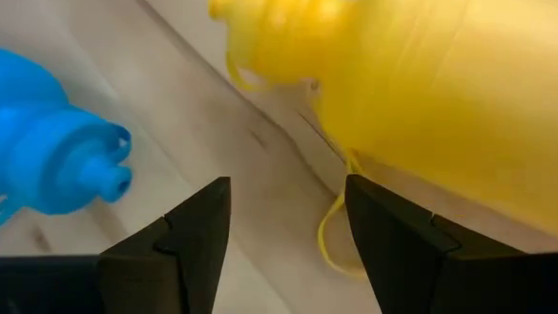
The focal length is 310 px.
Question: Which ways, and how much each, should the gripper shift so its fingertips land on the yellow plastic bottle seen at (439, 84) (cm)?
Answer: I'd say 3.9 cm to the right, 3.9 cm up and 0.7 cm back.

